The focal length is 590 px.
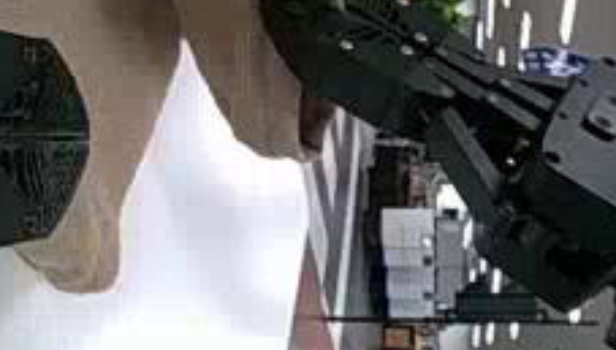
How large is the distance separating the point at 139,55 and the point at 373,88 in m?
0.13

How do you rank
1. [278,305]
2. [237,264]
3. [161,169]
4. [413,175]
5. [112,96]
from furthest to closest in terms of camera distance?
[413,175]
[278,305]
[237,264]
[161,169]
[112,96]

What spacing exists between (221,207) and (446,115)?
337mm

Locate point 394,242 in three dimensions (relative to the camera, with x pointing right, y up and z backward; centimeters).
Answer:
(131.0, -102.1, -909.0)

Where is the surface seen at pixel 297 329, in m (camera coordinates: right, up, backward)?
(-0.088, -1.177, -4.575)

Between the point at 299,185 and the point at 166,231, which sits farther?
the point at 299,185

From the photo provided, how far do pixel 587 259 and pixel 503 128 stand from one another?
0.06 metres

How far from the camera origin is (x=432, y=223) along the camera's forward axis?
8.92 m

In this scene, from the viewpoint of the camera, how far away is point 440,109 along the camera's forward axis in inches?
8.96

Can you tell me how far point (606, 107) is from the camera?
21.5cm

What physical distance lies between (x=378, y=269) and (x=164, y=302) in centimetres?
906.5

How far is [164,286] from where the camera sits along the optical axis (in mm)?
414

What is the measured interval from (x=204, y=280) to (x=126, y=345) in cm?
13.6

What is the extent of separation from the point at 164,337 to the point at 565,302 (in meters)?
0.28

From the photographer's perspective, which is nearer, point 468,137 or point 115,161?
point 468,137

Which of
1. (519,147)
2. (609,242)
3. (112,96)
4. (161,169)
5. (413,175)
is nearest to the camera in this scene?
(609,242)

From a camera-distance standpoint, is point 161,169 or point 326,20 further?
point 161,169

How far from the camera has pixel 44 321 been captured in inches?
11.12

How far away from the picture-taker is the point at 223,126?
535 millimetres

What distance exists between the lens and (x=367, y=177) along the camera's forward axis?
915.8 centimetres

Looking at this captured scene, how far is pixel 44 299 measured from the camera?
28.2 cm

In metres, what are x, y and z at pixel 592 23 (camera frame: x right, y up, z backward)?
(2.897, 1.553, -5.987)

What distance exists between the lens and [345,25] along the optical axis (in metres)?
0.24
